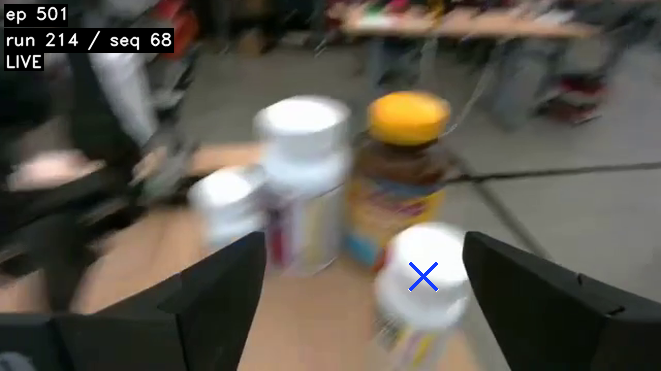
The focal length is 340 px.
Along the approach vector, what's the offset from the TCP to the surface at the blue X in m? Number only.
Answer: 0.044
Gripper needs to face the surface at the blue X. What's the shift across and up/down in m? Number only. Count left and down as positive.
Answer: [-0.035, 0.044]
